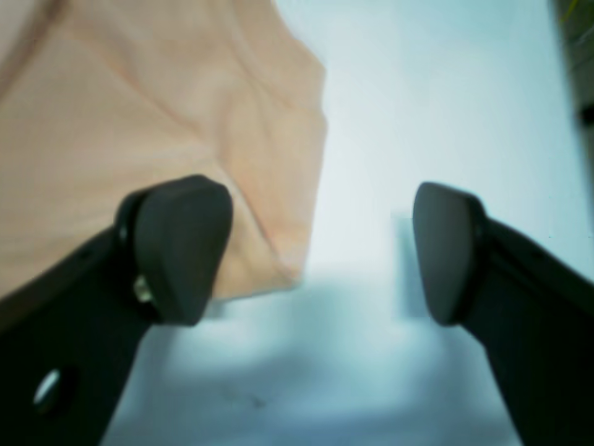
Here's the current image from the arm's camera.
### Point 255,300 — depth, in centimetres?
14.8

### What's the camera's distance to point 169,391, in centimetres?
14.3

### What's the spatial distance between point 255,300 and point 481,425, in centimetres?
11.8

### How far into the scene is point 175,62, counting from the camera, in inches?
5.9

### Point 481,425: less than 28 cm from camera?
Yes

